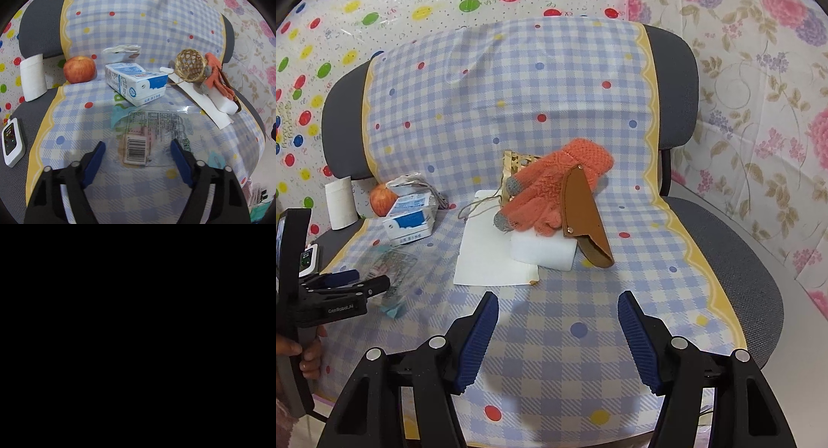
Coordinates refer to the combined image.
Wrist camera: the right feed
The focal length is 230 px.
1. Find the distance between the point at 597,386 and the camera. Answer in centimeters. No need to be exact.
~14 centimeters
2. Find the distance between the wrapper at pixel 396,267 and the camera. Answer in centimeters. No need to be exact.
~25 centimeters
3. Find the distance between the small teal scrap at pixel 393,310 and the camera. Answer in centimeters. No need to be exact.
~18 centimeters
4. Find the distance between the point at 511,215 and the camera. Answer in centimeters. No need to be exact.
~26 centimeters
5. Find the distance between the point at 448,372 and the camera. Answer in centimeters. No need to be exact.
~6 centimeters
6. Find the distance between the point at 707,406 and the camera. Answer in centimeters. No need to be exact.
~12 centimeters
